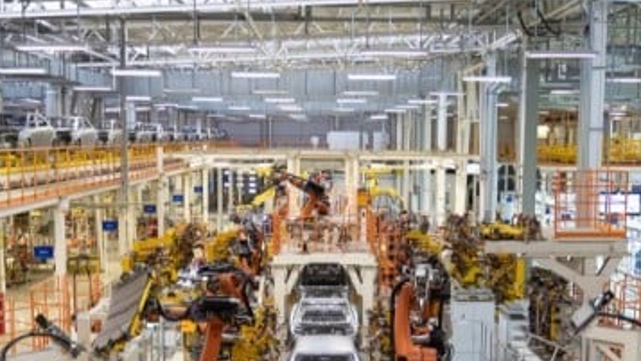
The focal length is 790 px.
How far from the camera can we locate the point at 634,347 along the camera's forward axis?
24.6 feet

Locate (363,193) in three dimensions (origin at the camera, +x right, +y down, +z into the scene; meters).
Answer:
(1.25, 0.37, 22.53)

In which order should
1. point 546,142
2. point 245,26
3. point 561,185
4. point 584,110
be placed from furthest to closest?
point 546,142 → point 245,26 → point 584,110 → point 561,185

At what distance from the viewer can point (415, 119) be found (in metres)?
42.5

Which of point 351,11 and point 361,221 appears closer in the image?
point 361,221

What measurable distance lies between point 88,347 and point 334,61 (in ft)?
83.0

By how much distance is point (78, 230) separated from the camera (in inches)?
1332

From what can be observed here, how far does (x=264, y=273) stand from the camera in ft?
53.3

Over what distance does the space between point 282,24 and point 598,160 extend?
13.8 metres

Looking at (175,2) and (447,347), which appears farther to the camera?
(175,2)

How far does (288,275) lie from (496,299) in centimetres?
716

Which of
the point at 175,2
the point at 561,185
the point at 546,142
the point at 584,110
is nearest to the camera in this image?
the point at 561,185

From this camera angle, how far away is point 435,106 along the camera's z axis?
3764 centimetres

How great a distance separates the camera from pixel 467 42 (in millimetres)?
23041

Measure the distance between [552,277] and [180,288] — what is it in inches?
337

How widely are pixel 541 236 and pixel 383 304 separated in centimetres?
355

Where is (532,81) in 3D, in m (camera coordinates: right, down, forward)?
(5.32, -2.47, 19.65)

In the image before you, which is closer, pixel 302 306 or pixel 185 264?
pixel 302 306

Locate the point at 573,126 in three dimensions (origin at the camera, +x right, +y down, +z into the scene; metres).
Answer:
(12.21, -2.58, 37.64)

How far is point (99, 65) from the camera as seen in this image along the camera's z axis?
2706 centimetres

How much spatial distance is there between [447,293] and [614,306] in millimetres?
3492

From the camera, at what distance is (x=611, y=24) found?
23.0 metres

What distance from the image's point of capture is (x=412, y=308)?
1185 centimetres
